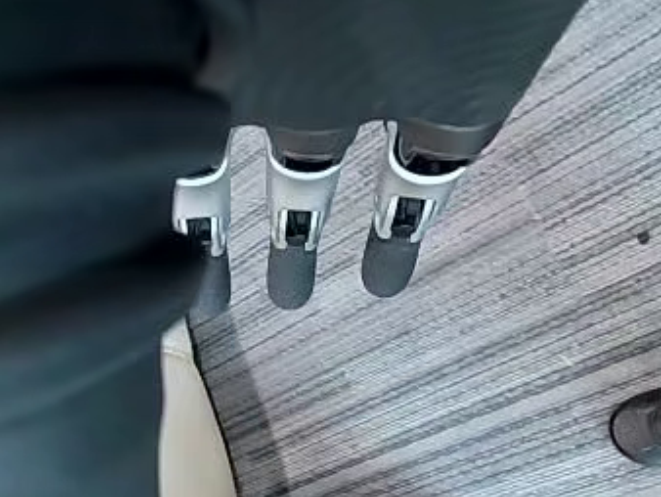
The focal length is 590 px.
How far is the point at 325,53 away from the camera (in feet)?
0.26

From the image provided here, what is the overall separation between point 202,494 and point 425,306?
0.29m

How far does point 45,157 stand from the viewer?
0.147 ft

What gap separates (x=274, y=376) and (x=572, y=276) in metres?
0.31

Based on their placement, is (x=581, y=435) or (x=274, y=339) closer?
(x=581, y=435)

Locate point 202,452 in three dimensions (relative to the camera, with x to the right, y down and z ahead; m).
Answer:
(-0.124, 0.200, 0.548)

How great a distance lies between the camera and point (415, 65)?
0.284 ft

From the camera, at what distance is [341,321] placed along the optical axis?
0.64 meters

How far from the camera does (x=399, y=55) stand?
8.4 centimetres

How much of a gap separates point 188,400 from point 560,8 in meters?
0.56

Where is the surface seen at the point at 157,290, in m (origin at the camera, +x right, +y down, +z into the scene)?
(-0.017, 0.004, 0.056)

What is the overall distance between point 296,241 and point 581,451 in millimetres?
458

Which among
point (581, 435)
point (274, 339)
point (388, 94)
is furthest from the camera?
point (274, 339)

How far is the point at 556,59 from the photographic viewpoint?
0.62 meters

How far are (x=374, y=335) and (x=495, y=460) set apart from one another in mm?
168

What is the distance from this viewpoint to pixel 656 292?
1.767ft

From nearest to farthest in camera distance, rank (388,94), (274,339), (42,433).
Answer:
(42,433) → (388,94) → (274,339)

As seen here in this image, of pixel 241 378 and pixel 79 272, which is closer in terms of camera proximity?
pixel 79 272

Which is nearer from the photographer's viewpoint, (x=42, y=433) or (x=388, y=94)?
(x=42, y=433)

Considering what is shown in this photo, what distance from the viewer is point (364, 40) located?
0.08 meters

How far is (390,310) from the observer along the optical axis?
2.053 feet

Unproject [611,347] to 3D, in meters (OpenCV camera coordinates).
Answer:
(0.240, 0.088, 0.542)

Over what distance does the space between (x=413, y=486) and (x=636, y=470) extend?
188 mm
